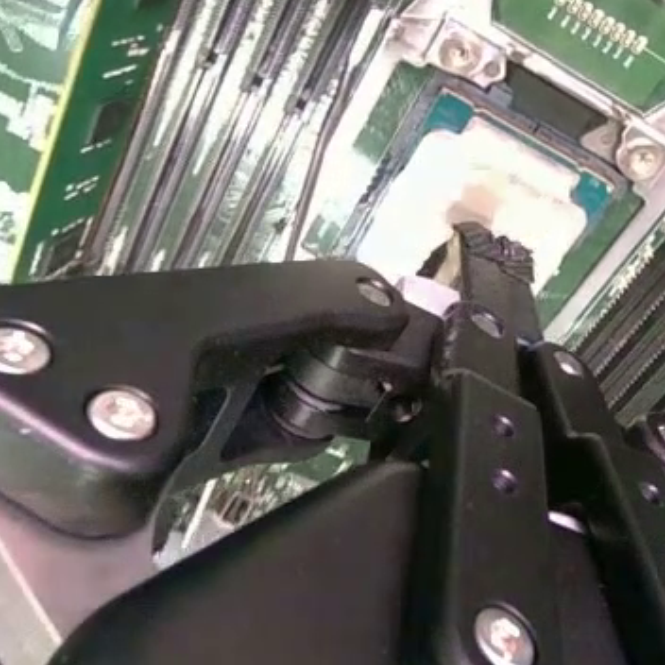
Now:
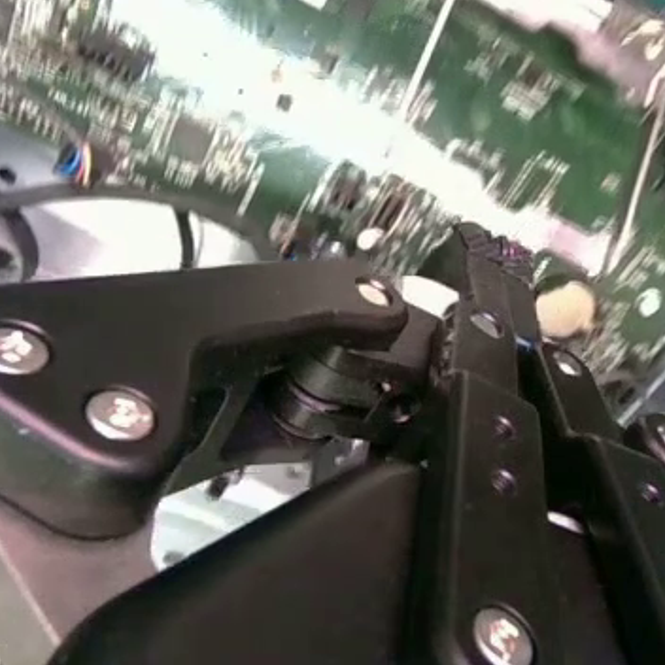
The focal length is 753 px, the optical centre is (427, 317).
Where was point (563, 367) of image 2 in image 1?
on the gripper
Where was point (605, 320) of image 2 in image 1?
hidden
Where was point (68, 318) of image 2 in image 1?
on the gripper
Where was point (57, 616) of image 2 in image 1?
on the gripper
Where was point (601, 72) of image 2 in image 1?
hidden
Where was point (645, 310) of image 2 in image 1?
hidden
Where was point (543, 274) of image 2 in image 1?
hidden
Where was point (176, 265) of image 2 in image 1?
hidden
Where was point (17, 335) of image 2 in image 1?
on the gripper
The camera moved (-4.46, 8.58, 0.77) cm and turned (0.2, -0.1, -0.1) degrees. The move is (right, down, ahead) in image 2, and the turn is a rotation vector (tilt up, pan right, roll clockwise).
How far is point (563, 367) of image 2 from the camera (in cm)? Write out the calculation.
In image 1: it moves with the camera, so can't triangulate
Estimated depth ~ 13.3 cm
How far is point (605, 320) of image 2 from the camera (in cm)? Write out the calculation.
In image 1: hidden, so can't triangulate
Estimated depth ~ 24.4 cm
